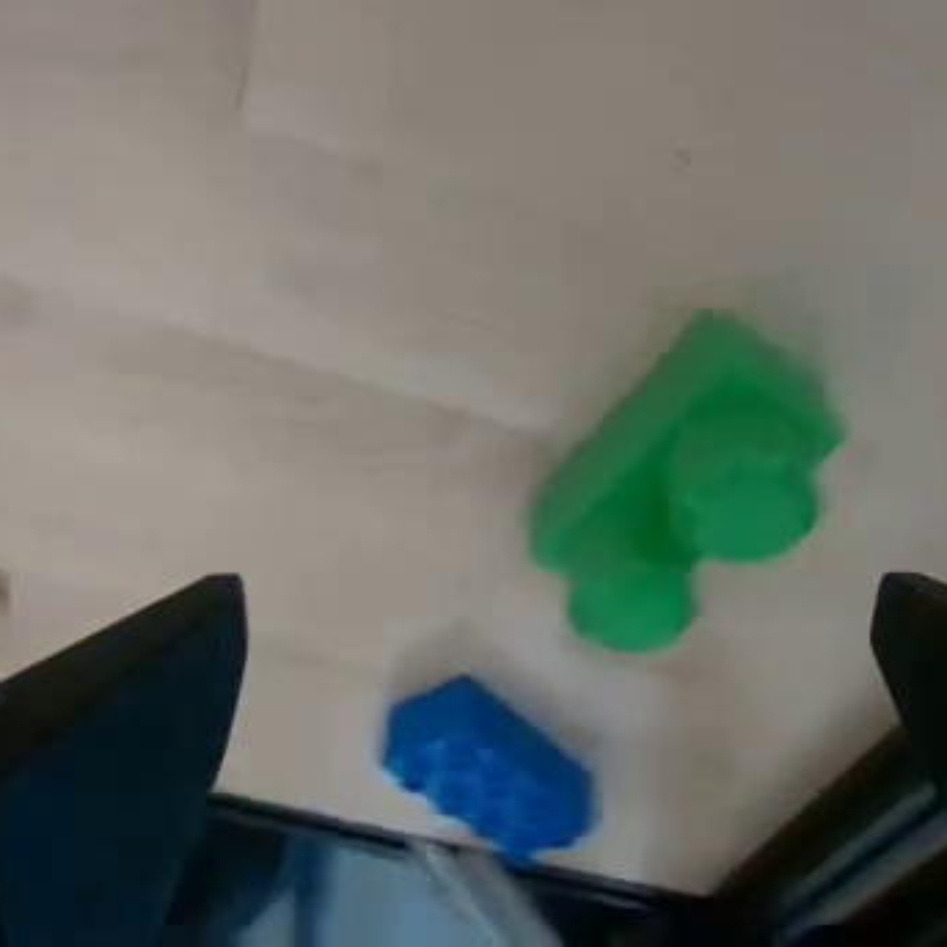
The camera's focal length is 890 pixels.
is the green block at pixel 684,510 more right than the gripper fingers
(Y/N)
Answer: Y
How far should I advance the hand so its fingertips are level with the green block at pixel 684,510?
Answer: 2.0 inches
